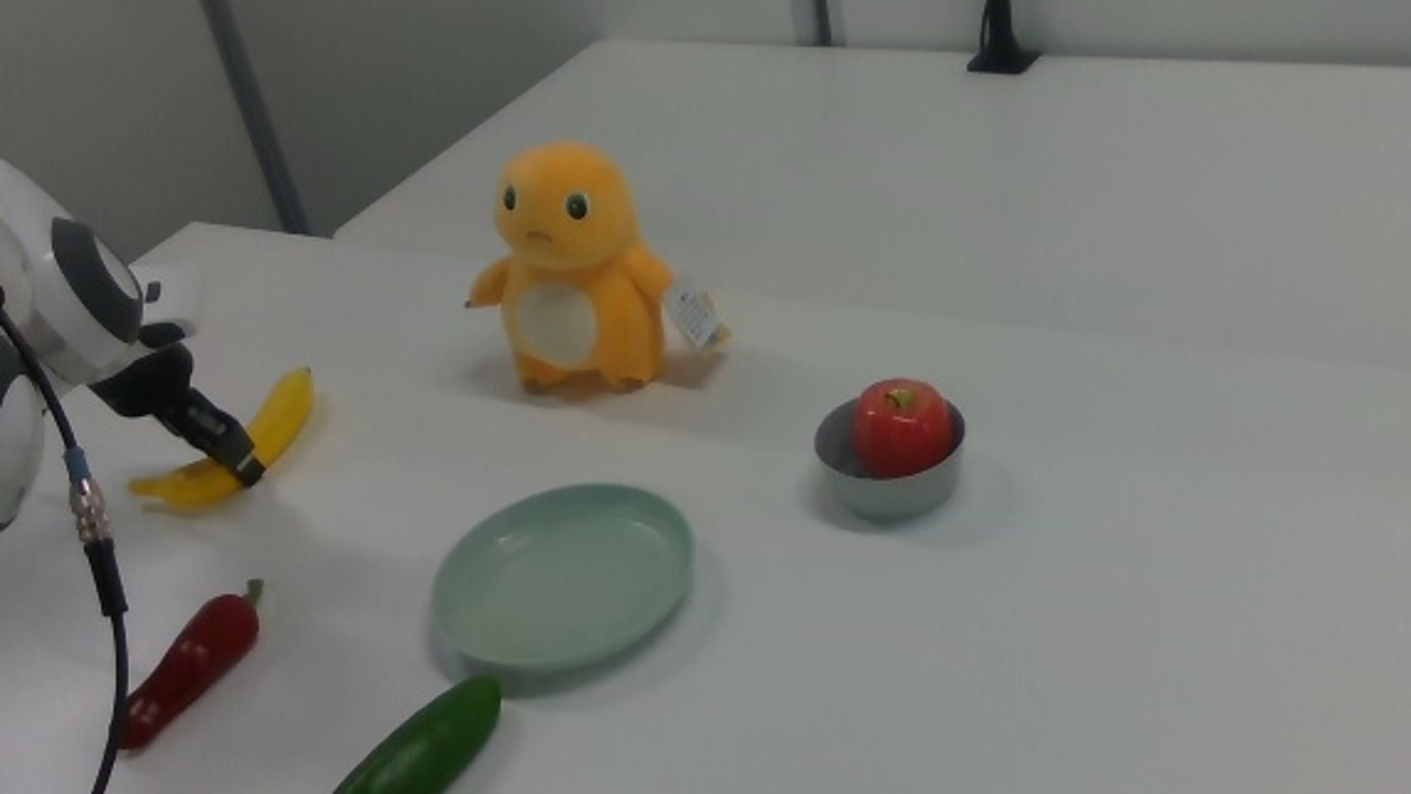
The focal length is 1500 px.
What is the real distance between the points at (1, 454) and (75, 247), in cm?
41.9
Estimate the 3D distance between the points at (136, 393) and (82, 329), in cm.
17.0
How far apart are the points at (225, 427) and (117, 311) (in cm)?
19.6
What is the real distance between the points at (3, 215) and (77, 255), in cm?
5.9
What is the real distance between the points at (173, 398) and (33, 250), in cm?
20.7
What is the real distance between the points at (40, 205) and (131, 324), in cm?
11.3
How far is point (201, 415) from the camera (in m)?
1.213
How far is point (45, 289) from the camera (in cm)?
100.5
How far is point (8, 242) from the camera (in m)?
0.811
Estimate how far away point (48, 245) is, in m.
1.026
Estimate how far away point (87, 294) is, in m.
1.016
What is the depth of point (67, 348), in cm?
101.6
